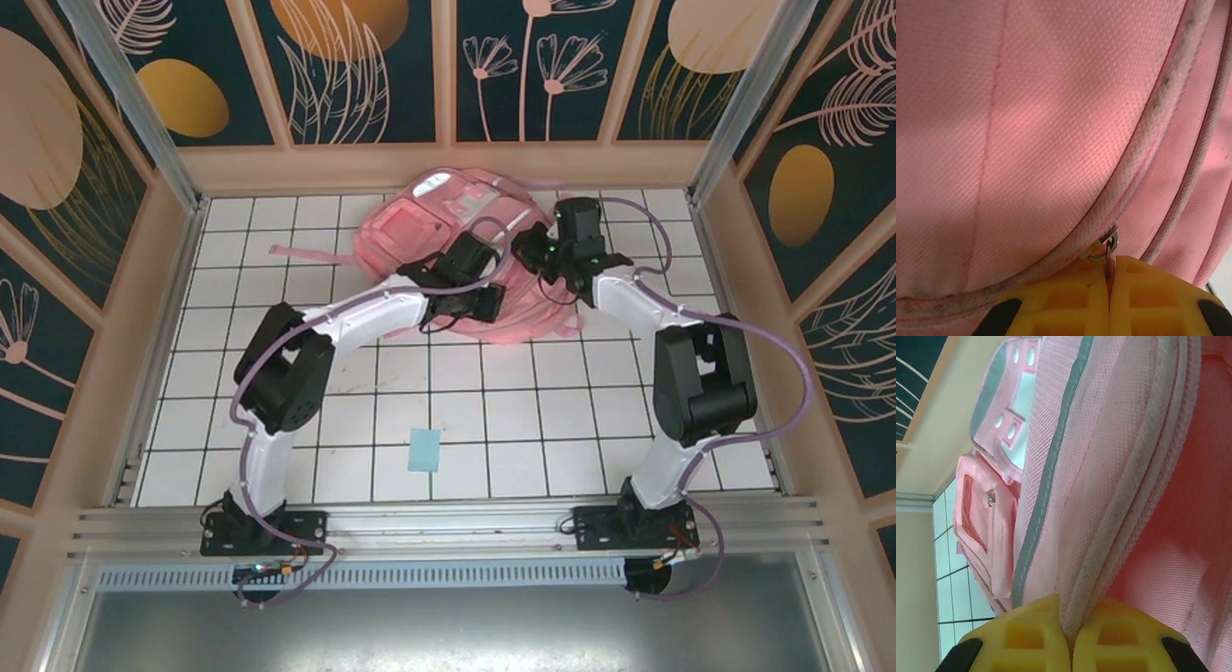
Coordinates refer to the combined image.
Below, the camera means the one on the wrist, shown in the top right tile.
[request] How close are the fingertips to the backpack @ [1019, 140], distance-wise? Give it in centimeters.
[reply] 5.5
